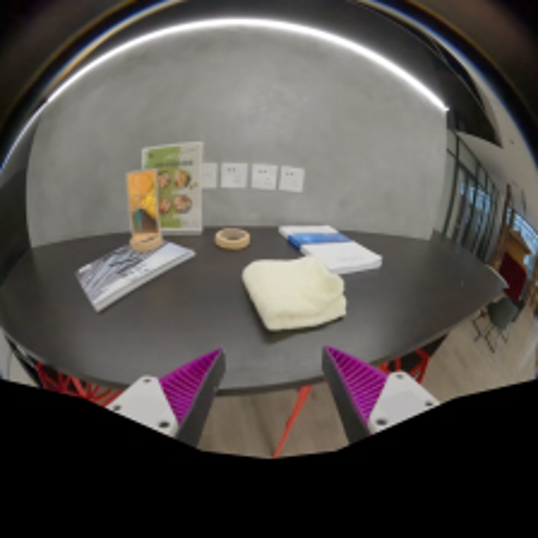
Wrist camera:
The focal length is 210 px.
**I'm wondering whether the towel @ (296, 294) is less wide than 3.5 in. Answer in JSON.**
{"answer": false}

